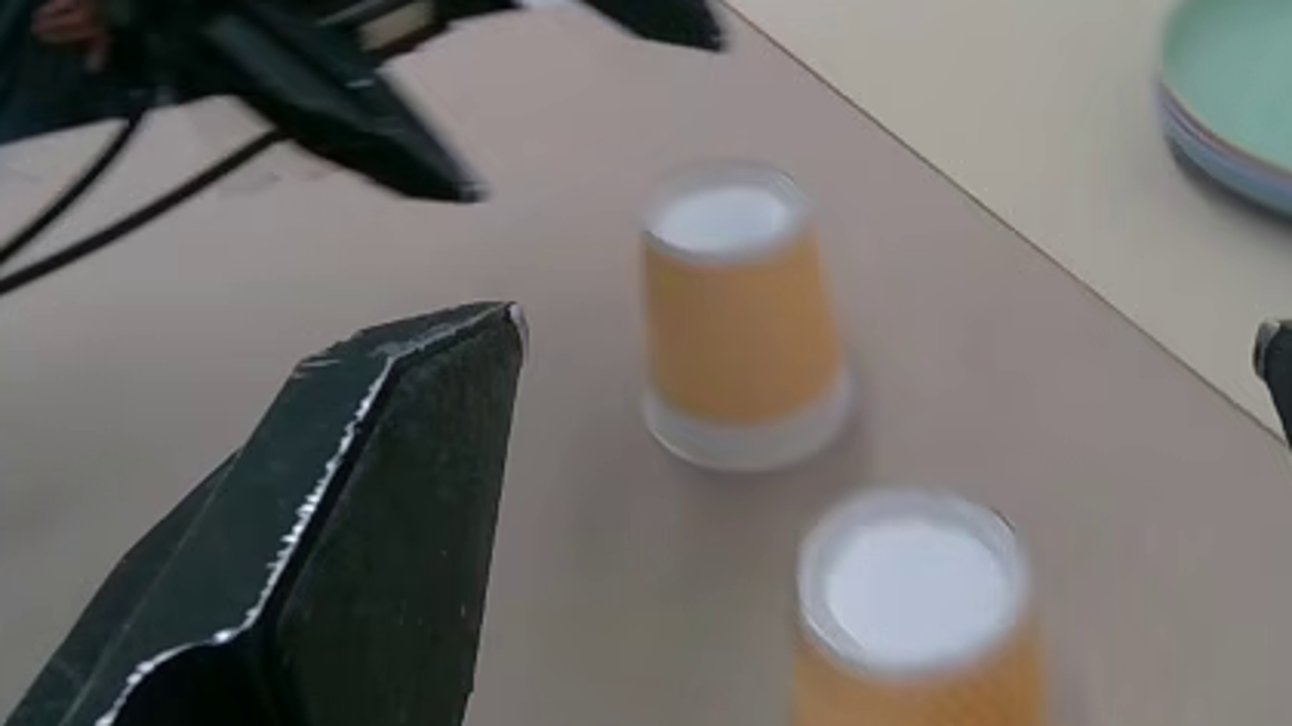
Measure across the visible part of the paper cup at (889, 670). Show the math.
Actual size ≈ 5.5 cm
Opposite edges: (795, 670), (1041, 670)
Size in the image = 1041 - 795 = 246 px
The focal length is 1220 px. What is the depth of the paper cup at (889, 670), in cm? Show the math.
Distance from the camera = focal length * actual size / size in the image = 1220 * 5.5 / 246 = 27.3 cm
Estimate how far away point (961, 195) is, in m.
0.554
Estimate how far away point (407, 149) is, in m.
0.245
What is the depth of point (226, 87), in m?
0.244
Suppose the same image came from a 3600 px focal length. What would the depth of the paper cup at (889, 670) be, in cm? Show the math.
Distance from the camera = focal length * actual size / size in the image = 3600 * 5.5 / 246 = 80.5 cm
